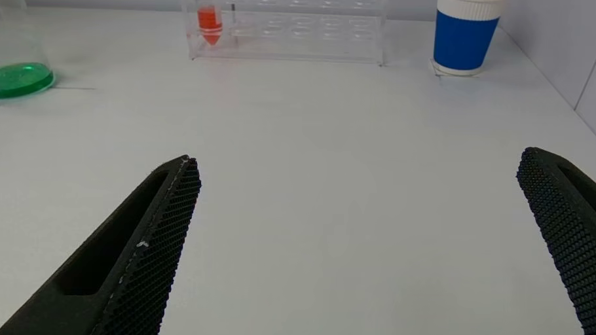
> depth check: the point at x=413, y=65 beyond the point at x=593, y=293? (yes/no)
yes
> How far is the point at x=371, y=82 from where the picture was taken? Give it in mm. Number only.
482
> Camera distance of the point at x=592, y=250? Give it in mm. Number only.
83
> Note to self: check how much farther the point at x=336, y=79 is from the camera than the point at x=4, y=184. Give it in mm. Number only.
147
